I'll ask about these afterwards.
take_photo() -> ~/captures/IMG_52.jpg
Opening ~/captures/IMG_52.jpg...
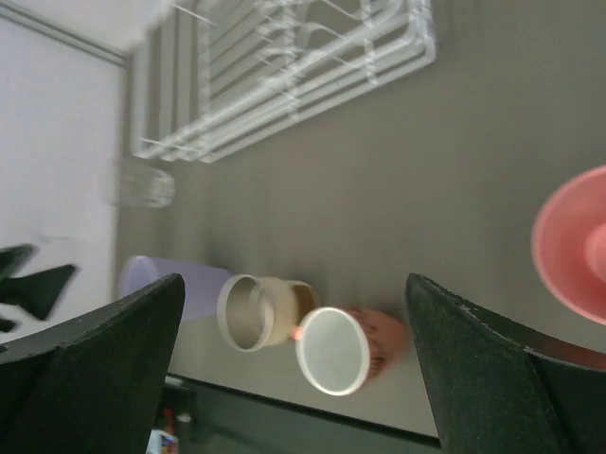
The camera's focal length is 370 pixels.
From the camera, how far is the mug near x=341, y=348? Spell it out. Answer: Thirty-two centimetres.
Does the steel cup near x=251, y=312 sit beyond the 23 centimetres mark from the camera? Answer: Yes.
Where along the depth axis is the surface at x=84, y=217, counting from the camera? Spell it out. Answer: Eighty-four centimetres.
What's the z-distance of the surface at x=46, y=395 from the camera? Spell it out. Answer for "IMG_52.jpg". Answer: Seven centimetres.
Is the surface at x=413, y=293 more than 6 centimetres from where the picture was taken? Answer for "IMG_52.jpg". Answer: Yes.
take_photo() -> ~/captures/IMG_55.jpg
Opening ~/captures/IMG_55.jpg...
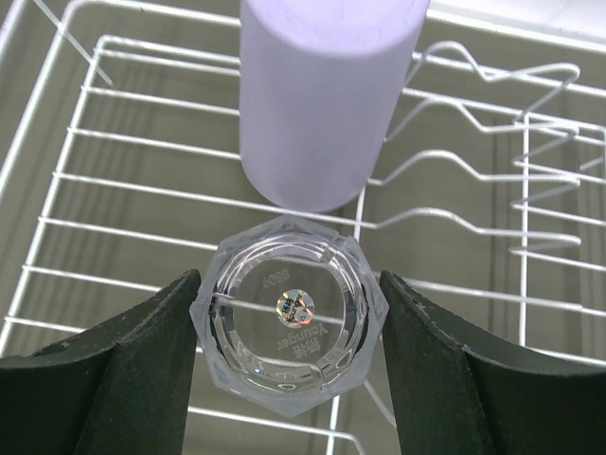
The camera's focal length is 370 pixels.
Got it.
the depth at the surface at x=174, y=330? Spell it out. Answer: Eleven centimetres.
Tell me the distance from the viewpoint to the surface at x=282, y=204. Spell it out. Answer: Twenty-three centimetres.
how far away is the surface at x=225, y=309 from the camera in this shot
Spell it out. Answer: Thirteen centimetres.
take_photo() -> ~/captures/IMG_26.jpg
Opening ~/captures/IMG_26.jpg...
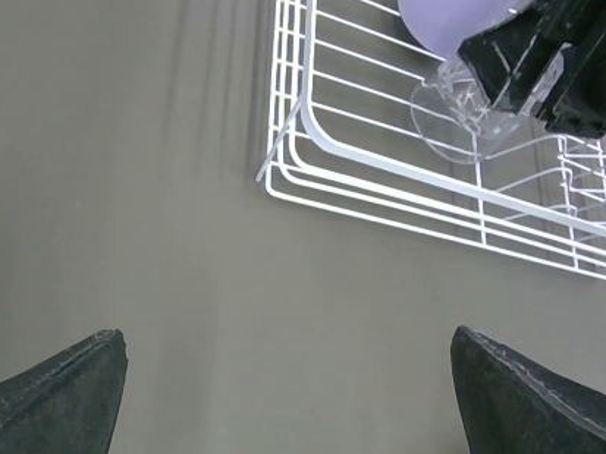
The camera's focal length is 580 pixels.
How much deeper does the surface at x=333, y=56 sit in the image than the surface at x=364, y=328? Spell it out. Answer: Eight centimetres.
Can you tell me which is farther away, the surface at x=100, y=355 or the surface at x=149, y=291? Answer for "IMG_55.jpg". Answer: The surface at x=149, y=291.
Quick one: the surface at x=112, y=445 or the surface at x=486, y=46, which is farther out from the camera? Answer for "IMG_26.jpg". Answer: The surface at x=486, y=46.
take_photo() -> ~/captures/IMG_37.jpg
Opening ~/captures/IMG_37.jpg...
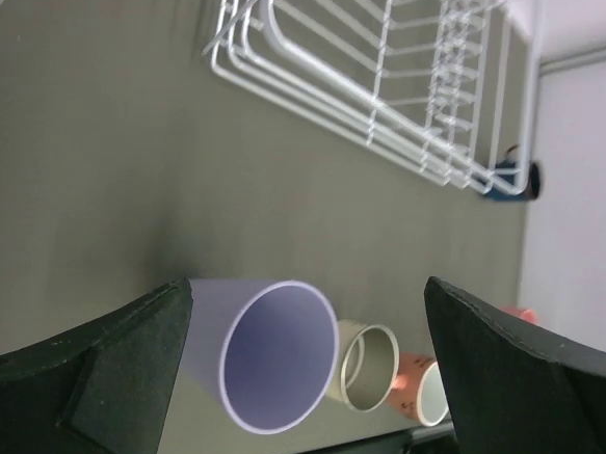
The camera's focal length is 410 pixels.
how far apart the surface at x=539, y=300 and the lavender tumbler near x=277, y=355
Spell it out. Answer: Seventy-two centimetres.
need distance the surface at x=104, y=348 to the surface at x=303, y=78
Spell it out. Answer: Thirty-six centimetres.
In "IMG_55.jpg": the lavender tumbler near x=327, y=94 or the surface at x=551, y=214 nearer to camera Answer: The lavender tumbler near x=327, y=94.
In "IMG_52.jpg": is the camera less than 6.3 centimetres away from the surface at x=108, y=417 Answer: No.
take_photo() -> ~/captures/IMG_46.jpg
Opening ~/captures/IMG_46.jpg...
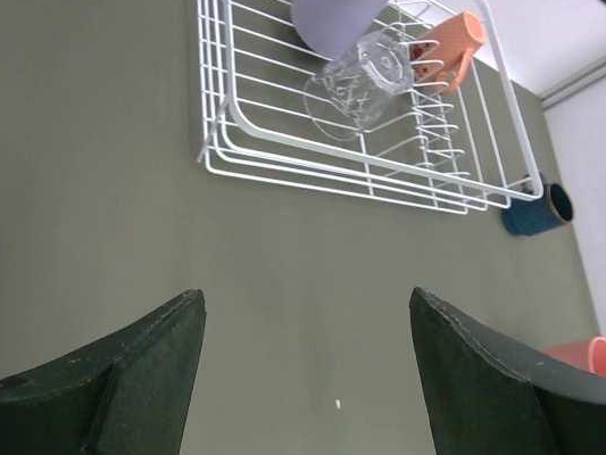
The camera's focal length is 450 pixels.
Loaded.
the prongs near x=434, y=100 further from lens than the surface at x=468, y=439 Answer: Yes.
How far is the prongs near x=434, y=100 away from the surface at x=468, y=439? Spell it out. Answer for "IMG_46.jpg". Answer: Sixty-two centimetres.
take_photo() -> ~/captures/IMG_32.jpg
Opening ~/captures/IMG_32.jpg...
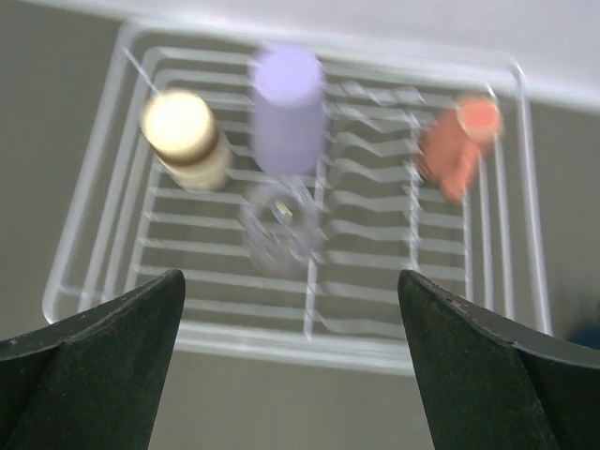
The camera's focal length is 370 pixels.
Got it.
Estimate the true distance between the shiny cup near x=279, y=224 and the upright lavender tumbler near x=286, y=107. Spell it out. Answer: Fourteen centimetres.
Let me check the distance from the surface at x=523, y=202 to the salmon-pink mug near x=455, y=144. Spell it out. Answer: Sixteen centimetres.
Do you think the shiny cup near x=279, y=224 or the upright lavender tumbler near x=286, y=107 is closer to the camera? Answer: The upright lavender tumbler.
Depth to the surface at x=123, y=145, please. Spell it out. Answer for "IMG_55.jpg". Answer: Twenty-six centimetres.
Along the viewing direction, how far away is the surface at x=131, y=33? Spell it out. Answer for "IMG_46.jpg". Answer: Forty-two centimetres.
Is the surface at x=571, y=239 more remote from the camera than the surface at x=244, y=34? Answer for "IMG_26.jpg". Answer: Yes.
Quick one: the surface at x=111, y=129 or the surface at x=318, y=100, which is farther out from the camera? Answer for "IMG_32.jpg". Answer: The surface at x=111, y=129.
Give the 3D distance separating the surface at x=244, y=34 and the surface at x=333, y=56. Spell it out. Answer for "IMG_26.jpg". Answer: Eight centimetres.
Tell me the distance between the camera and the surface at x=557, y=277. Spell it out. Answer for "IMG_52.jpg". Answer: Twenty centimetres.
